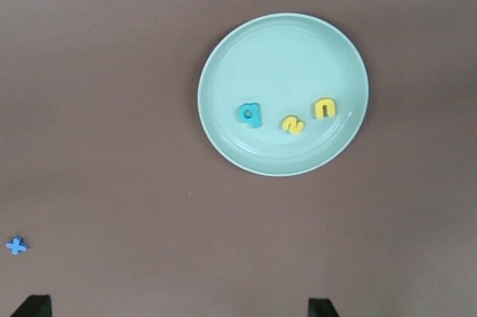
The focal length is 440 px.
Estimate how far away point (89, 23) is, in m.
0.509
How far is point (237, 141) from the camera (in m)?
0.552
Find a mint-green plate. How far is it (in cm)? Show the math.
Position in the image: (282, 62)
Edge pixels: (198, 94), (367, 94)
Size in the image = 367 - 198 = 169 px
True size ≈ 19.5 cm
Distance from the camera = focal length × true size / size in the image = 440 × 19.5 / 169 = 50.8 cm
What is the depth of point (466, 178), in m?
0.560
